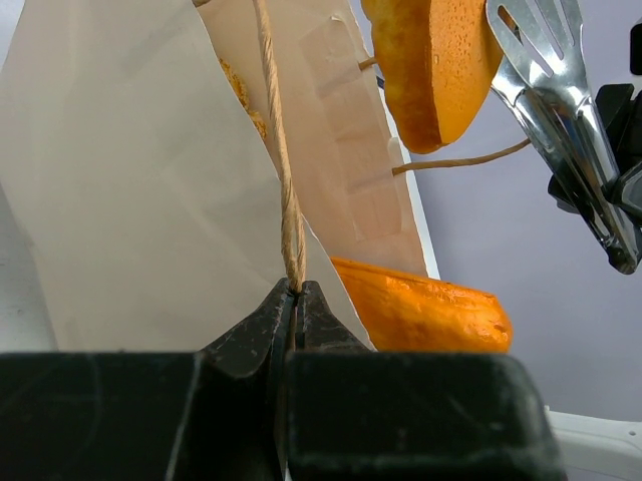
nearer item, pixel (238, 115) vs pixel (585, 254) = Pixel (238, 115).
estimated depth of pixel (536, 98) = 19.5 cm.
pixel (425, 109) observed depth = 15.9 cm.
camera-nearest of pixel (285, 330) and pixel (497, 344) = Pixel (285, 330).
